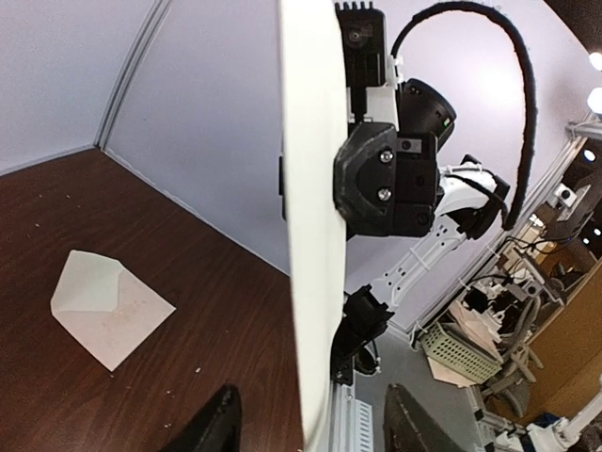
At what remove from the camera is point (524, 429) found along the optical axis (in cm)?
68.0

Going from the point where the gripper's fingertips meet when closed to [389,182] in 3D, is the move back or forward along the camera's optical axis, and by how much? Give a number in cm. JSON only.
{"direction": "forward", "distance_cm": 7.9}

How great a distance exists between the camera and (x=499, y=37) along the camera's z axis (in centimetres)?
53.9

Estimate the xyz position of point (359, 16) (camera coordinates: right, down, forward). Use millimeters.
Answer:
(30, -128, 154)

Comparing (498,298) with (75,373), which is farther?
(498,298)

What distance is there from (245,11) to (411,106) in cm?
57.1

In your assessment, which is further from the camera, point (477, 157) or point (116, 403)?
point (477, 157)

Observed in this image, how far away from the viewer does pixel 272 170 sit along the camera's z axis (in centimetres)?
71.7

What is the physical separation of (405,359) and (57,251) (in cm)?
76.7

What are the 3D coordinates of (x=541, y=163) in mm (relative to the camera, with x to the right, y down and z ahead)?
(578, -180, 632)

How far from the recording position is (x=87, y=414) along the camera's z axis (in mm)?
253

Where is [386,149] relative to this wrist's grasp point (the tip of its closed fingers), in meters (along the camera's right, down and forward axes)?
(0.041, -0.100, 0.072)

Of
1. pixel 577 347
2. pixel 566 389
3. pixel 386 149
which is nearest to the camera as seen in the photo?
pixel 386 149

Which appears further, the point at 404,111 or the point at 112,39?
the point at 112,39

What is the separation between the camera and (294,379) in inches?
19.29

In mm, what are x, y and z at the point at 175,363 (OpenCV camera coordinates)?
(-184, 175, 386)

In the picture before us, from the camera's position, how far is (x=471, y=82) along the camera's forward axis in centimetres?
59.1

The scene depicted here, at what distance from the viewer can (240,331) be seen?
0.510 metres

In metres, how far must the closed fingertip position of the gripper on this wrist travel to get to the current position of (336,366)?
0.493

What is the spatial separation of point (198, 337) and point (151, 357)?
88mm

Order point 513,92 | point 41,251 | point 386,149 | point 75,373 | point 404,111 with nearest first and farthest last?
point 386,149, point 404,111, point 75,373, point 41,251, point 513,92

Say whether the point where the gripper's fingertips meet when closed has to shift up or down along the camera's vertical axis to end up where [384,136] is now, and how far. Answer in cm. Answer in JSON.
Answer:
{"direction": "up", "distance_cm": 10.6}

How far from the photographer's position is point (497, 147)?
636 mm

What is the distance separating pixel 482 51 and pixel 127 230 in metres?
0.836

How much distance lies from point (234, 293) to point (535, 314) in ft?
6.360

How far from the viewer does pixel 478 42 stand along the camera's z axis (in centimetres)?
55.4

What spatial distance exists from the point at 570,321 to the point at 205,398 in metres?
2.882
